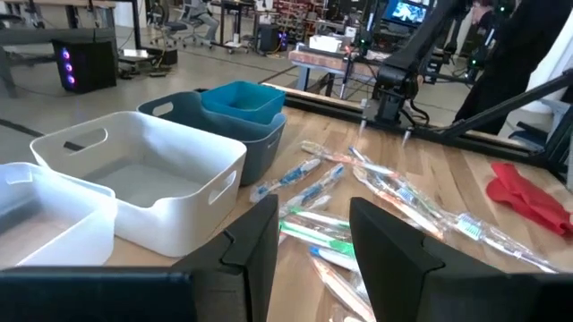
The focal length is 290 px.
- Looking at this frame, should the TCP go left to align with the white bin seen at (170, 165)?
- yes
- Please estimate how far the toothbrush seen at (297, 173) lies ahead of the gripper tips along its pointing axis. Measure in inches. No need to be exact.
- 13 in
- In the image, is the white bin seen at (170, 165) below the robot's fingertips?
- no
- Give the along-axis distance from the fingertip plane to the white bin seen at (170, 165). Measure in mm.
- 295 mm
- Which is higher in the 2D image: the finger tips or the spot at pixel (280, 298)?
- the finger tips
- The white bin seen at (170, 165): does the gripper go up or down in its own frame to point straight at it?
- down
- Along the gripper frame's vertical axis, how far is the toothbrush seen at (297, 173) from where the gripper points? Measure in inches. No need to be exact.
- down 5 in
